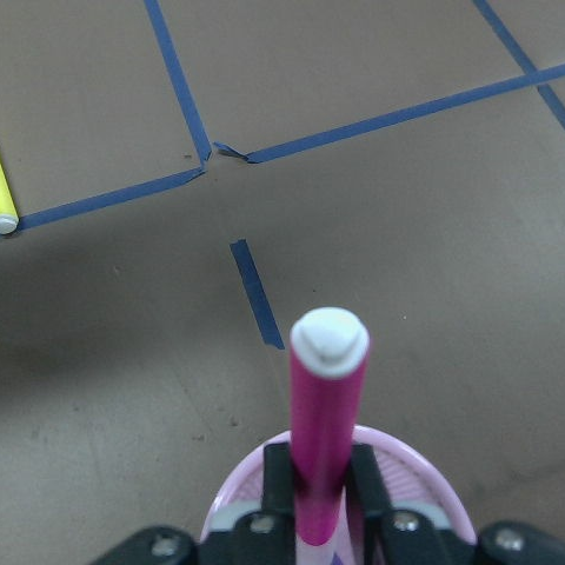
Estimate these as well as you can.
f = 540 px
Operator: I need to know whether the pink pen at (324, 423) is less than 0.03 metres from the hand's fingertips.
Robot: No
